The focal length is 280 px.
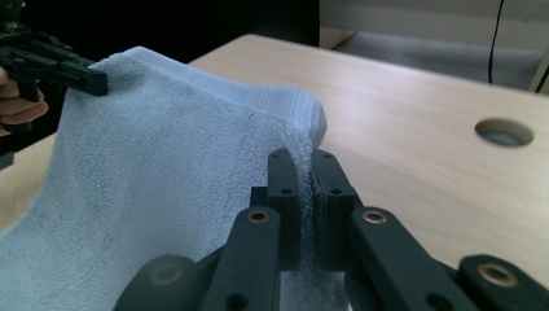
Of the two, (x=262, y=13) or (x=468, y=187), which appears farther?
(x=262, y=13)

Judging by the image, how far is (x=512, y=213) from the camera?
0.754 feet

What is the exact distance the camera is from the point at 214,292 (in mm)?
47

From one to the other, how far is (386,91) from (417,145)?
0.116m

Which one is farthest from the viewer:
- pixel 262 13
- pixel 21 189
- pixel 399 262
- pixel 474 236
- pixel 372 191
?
pixel 262 13

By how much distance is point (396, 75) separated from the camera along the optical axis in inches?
16.30

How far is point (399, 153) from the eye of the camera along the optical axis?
303 millimetres

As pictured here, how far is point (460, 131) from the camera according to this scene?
308 mm

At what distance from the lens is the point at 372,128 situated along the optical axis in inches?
13.40

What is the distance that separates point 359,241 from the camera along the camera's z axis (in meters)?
0.064

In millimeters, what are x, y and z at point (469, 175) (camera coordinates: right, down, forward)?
(185, 19, 265)

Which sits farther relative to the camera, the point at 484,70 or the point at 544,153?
the point at 484,70

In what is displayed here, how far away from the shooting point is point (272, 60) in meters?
0.541

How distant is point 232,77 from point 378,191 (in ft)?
1.171

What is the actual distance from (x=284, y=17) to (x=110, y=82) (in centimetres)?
103.7

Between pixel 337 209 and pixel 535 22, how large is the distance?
139.5cm

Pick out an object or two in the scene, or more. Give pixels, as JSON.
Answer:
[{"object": "towel", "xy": [156, 180]}]

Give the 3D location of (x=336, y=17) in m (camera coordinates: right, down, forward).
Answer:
(0.334, -0.742, 1.510)
